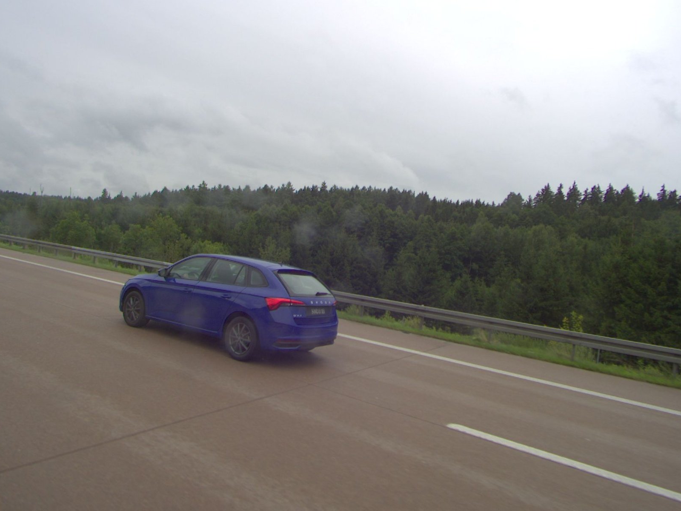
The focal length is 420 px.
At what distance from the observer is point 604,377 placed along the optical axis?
8.94m

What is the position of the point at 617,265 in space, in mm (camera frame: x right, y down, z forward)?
(26826, 901, 40864)

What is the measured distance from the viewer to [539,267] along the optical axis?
48079mm

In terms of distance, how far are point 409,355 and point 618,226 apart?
150 feet

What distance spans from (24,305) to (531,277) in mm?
48313

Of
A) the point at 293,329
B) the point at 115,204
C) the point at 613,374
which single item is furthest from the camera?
the point at 115,204

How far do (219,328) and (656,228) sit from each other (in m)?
51.2

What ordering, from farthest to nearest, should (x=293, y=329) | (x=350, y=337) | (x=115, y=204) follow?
(x=115, y=204)
(x=293, y=329)
(x=350, y=337)

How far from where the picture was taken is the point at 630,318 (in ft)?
122

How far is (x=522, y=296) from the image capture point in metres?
47.7

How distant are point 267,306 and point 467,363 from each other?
4558 millimetres

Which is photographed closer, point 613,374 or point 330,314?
point 330,314

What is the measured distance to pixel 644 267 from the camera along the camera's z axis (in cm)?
3996

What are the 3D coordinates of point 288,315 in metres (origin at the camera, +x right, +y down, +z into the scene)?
(-0.71, 0.78, 5.62)

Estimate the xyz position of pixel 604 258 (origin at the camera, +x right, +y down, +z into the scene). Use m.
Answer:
(27.22, 0.35, 43.67)

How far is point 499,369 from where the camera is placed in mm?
8129

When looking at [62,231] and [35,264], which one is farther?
[62,231]

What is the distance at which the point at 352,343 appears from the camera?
522cm

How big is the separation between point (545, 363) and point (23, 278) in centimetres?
1427

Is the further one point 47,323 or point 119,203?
point 119,203

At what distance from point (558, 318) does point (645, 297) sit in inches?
426

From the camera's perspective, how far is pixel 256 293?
6.03 meters

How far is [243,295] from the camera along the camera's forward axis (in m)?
6.09
